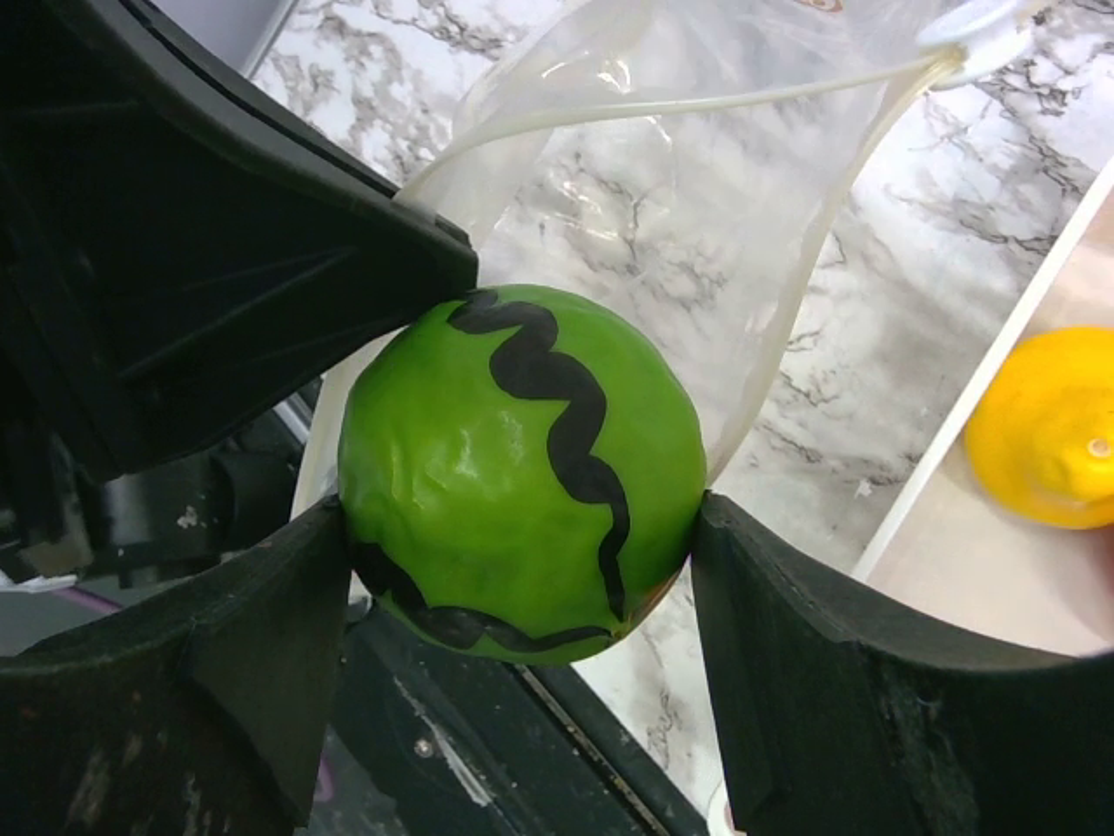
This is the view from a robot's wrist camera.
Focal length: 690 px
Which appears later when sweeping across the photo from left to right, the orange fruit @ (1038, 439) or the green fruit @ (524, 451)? the orange fruit
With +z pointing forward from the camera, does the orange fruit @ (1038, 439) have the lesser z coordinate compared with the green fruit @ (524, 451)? no
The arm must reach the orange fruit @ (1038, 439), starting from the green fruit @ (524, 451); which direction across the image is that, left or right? right
